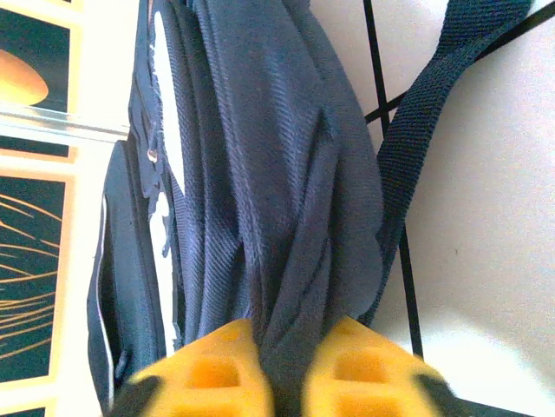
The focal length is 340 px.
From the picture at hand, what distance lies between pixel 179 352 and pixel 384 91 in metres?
0.109

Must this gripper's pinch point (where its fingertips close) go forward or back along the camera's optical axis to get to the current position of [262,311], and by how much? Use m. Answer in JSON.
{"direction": "back", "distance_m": 0.021}

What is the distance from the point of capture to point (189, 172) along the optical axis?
8.3 centimetres

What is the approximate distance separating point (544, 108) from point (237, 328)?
9.2 centimetres

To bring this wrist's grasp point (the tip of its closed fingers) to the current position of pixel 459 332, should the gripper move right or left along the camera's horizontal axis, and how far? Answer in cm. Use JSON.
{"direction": "right", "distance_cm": 5.0}

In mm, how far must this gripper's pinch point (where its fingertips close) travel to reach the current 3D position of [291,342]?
26

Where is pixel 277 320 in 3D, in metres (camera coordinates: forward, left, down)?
(0.069, 0.000, 0.022)

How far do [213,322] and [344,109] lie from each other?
0.213ft

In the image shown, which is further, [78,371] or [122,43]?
[78,371]

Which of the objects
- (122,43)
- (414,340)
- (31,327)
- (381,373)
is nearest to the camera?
(381,373)

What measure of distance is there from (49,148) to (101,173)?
0.287ft

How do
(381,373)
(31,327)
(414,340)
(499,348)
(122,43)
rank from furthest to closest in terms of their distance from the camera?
(31,327) → (122,43) → (414,340) → (499,348) → (381,373)

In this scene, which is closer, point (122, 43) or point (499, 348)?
point (499, 348)

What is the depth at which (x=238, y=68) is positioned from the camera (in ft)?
0.251

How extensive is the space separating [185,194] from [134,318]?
219 mm

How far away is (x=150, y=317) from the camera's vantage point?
0.239m

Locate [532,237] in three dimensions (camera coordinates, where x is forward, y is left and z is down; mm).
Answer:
(83, -62, 6)

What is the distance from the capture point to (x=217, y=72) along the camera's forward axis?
7.7 centimetres

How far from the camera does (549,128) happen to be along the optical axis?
3.19 inches

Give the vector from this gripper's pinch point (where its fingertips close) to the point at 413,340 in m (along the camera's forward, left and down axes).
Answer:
(0.017, -0.042, 0.007)

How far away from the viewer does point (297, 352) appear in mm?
70

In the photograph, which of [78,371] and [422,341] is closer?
[422,341]

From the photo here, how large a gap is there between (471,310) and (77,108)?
2.041 feet

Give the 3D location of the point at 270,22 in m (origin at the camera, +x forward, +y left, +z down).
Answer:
(0.082, 0.002, -0.046)

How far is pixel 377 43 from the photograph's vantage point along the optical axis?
12.9cm

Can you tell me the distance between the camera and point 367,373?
0.218 feet

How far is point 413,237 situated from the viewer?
112 mm
